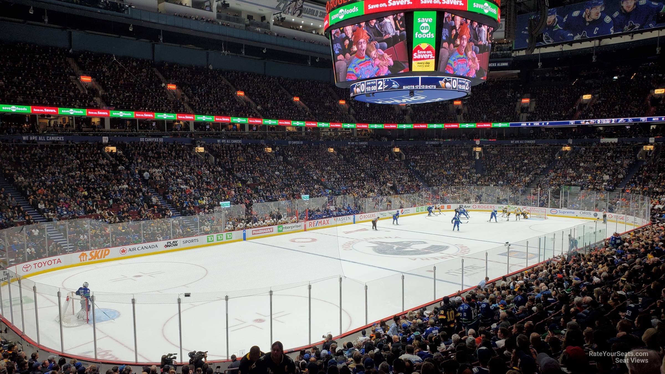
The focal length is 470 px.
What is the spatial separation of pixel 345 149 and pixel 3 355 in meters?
39.2

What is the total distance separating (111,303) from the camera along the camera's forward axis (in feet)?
34.6

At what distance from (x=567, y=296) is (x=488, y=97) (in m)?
45.3

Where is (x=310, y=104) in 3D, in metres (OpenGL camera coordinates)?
(-2.12, 8.02, -45.50)

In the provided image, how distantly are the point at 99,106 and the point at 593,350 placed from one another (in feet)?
103

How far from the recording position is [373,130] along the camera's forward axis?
52.3 meters

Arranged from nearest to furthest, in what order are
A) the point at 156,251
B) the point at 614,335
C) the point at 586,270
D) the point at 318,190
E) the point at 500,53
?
the point at 614,335 → the point at 586,270 → the point at 156,251 → the point at 318,190 → the point at 500,53

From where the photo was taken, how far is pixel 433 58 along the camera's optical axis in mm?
19406

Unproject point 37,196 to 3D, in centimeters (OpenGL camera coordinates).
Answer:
(-1454, -46, -2308)

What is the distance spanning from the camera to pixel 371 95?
21.7 metres

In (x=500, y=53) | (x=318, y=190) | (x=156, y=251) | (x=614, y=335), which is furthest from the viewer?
(x=500, y=53)

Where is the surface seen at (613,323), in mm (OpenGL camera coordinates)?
(3954, -1920, -6578)

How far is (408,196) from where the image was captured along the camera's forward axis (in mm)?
38594

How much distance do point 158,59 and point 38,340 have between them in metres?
32.6

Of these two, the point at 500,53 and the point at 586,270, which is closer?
the point at 586,270

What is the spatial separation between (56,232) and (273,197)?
15.7 m

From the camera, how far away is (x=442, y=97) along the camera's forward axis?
73.9 ft

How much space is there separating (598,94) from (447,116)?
14057 millimetres

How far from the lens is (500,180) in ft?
147

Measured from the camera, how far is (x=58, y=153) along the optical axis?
27.1 meters

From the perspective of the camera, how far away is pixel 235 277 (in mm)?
18641

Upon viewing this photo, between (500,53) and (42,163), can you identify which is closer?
(42,163)

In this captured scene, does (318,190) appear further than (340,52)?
Yes
